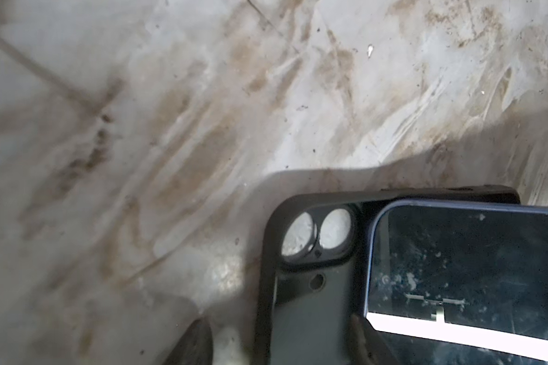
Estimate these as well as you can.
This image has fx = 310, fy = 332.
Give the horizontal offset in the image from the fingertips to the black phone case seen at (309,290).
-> right 1.1 cm
